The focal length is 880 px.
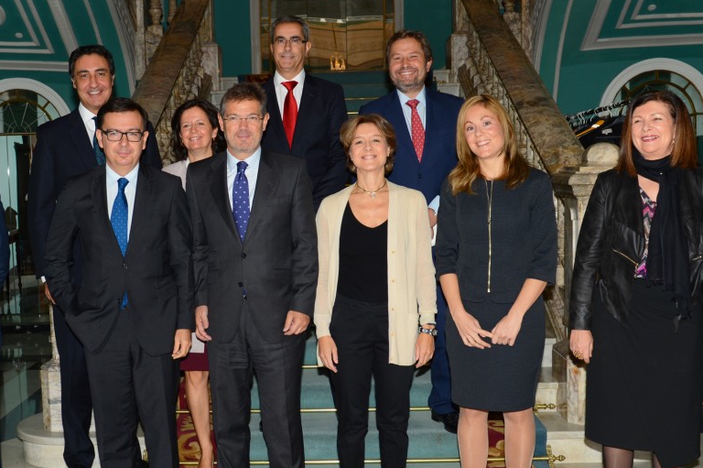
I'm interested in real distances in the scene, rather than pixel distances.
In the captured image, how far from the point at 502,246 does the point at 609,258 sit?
0.40 m

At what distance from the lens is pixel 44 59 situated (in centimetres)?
807

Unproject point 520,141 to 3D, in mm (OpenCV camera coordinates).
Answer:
(974, -536, 5235)

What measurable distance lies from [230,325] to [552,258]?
3.88 ft

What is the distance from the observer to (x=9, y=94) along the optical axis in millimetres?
8453

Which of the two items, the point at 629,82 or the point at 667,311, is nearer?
the point at 667,311

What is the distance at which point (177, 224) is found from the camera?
3.26m

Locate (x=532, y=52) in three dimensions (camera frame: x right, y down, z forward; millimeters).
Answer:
(1611, -1625, 8113)

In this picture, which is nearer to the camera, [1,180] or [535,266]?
[535,266]

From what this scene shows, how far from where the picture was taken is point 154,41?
25.3ft

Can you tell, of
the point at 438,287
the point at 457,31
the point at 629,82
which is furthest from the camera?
the point at 629,82

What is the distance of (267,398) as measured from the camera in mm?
3301

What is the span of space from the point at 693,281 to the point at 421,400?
1.56 m

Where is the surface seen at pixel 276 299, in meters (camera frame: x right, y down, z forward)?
(-0.27, 0.24, 3.21)

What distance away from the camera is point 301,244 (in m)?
3.22

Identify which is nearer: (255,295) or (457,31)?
(255,295)

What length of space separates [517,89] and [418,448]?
83.8 inches

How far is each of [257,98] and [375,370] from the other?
1091 millimetres

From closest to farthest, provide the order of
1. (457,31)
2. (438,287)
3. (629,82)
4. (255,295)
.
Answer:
(255,295), (438,287), (457,31), (629,82)

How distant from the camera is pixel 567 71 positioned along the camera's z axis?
8549 millimetres

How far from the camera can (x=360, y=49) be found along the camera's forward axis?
10204 millimetres

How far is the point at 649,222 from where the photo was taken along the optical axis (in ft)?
10.7

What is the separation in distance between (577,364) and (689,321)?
96cm
